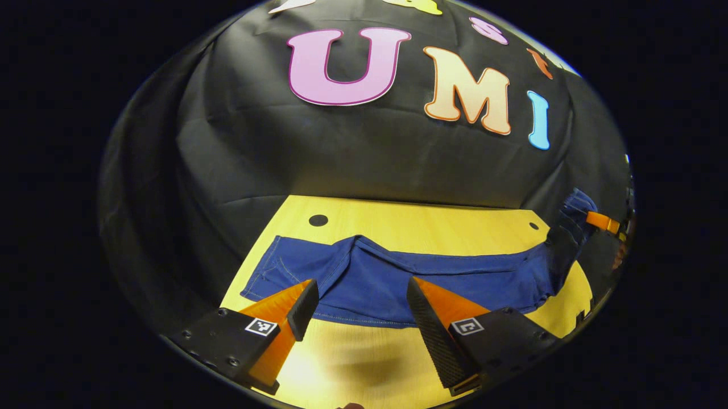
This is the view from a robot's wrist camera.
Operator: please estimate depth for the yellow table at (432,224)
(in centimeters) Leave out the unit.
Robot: 51.2
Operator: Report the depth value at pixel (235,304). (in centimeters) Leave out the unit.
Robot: 24.0
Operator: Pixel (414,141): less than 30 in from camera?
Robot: Yes.
